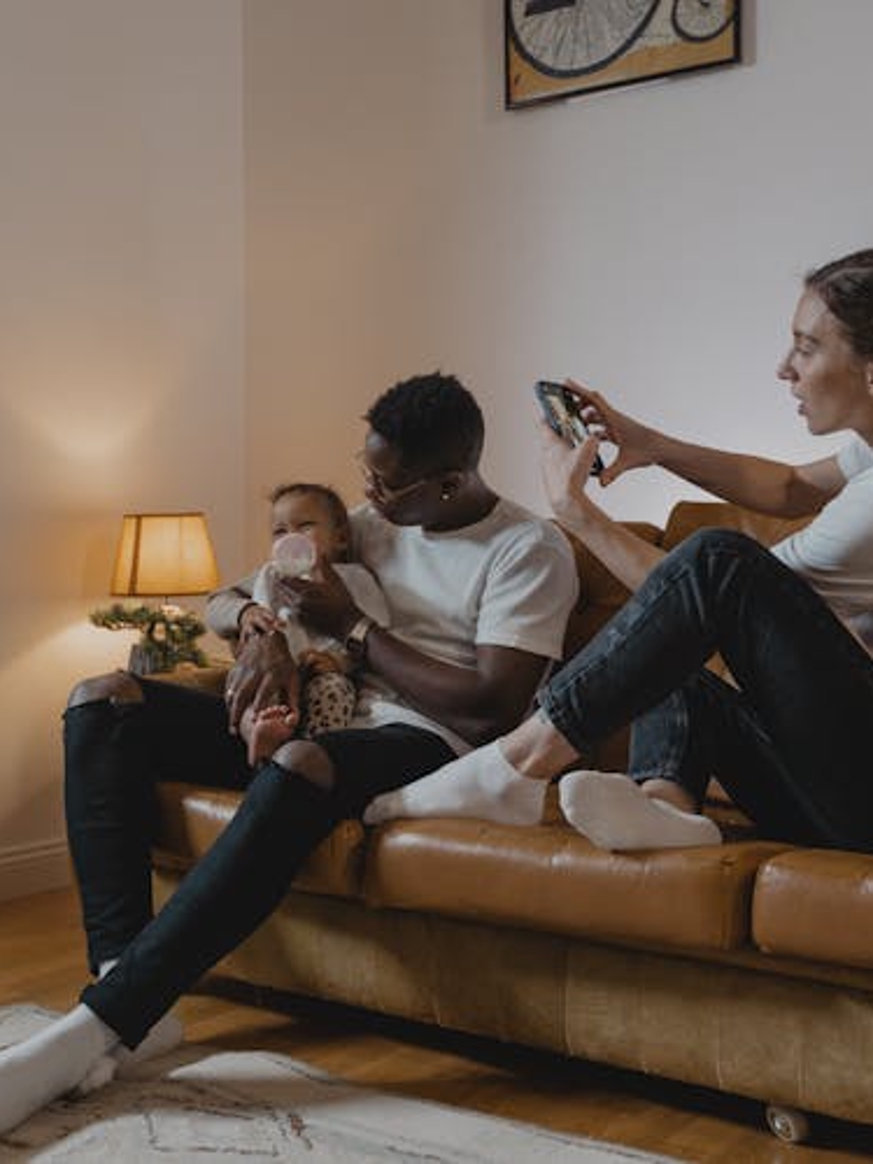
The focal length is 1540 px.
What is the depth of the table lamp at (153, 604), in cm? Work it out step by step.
Edges: (154, 513), (154, 673)
True size ≈ 35.7 cm
Size in the image = 673 - 513 = 160 px
Depth = focal length · true size / size in the image = 1540 · 35.7 / 160 = 343.6 cm
